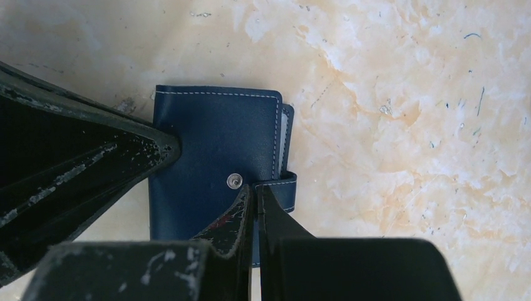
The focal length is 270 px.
1. Tell me if the tool tip is pointed at the blue wallet at pixel (229, 122) with no more than 0.48 in of miss. (Y/N)
N.
2. Find the depth of the blue wallet at pixel (229, 122).
Its depth is about 5.8 in.
3. is it lined up with the silver snap at pixel (235, 180) within 1 in or not
(Y/N)
Y.
4. In this picture, how far from the camera is the silver snap at pixel (235, 180)?
The depth is 6.0 in.
